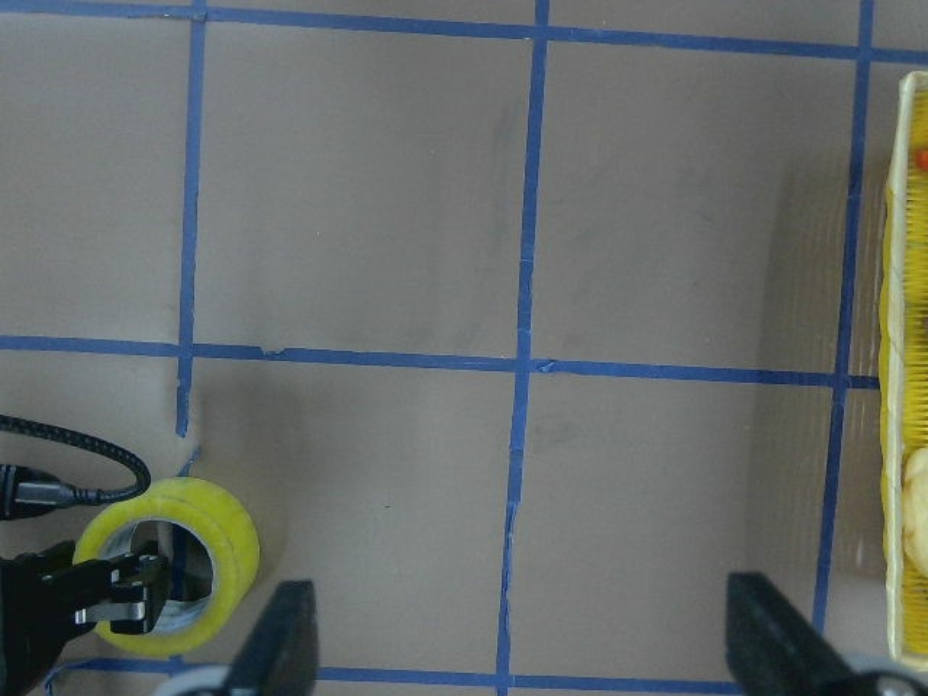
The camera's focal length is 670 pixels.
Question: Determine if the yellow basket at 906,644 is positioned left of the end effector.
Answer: no

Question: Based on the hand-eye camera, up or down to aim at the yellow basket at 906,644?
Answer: down

